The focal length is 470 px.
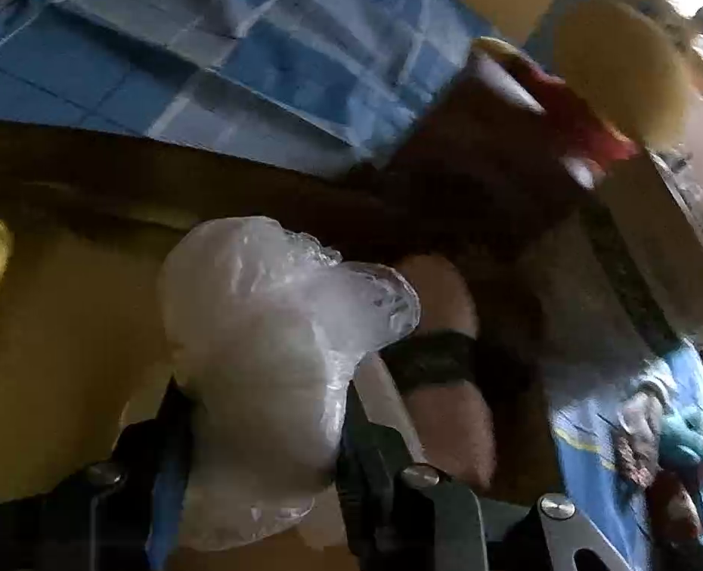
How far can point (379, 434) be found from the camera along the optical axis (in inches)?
3.93

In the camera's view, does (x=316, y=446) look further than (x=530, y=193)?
No

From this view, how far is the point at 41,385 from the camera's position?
14.7 centimetres

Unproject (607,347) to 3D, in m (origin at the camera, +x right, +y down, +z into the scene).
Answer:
(0.153, 0.037, 0.243)

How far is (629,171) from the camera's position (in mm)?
232

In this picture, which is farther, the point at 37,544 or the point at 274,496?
the point at 274,496

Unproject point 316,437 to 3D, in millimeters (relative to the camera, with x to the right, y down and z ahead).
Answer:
(-7, 33, 97)

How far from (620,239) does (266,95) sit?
257 mm

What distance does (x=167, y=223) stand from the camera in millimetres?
210

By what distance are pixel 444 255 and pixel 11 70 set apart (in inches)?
11.32

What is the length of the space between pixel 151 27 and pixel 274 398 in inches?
12.85

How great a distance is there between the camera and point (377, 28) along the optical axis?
0.493 m

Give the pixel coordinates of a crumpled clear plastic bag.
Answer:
(270,340)

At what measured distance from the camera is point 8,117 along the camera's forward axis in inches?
7.67

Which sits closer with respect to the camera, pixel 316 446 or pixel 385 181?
pixel 316 446

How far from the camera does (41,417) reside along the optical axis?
14.1 cm

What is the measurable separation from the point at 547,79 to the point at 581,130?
0.051m

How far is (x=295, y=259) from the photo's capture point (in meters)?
0.114
